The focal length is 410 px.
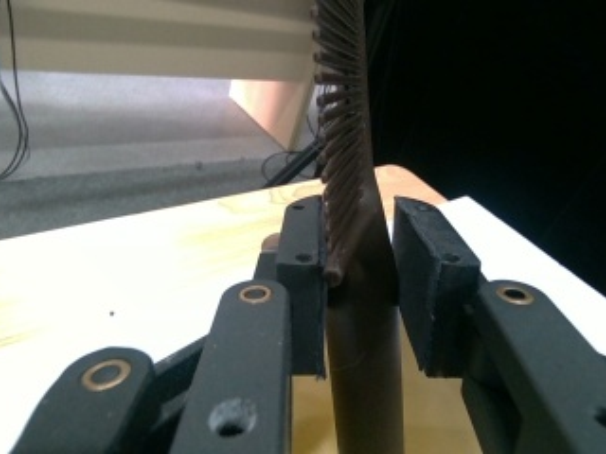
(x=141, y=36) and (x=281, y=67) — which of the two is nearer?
(x=141, y=36)

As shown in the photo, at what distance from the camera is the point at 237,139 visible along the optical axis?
1893mm

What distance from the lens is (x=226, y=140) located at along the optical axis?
185.5cm

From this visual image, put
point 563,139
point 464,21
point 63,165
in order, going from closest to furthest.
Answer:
point 563,139 → point 464,21 → point 63,165

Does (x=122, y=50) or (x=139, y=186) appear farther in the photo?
(x=139, y=186)

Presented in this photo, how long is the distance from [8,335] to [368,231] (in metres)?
0.23

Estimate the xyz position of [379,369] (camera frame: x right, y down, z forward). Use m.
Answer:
(0.018, 0.034, 0.097)

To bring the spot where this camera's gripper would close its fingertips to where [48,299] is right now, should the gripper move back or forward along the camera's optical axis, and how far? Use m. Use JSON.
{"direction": "forward", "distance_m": 0.146}

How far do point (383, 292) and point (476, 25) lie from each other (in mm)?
1174

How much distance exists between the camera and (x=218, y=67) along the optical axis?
148.3 cm

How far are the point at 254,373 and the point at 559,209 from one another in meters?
1.15

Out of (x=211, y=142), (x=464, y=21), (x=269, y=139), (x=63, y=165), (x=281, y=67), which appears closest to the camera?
(x=464, y=21)

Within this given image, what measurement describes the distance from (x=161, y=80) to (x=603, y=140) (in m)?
1.96

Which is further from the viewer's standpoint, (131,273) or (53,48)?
(53,48)

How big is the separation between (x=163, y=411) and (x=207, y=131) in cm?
190.7

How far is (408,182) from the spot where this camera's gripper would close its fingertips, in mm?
417

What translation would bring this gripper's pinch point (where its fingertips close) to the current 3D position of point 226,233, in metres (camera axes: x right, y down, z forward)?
(-0.078, 0.004, 0.237)

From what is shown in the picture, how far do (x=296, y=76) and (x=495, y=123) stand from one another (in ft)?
2.97

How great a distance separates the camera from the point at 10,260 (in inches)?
10.74

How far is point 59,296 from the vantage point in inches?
10.25

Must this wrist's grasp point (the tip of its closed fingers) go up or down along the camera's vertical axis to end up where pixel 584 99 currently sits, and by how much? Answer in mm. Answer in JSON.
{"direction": "up", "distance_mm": 294}

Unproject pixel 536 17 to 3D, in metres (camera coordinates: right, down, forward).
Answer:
(0.550, -0.492, 0.940)

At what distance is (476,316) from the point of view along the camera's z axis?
7.2 cm

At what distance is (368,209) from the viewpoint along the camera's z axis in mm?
95

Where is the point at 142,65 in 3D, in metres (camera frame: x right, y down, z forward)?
(-0.511, -0.519, 1.330)

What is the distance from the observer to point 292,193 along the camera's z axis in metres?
0.42

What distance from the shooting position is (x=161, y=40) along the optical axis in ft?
4.31
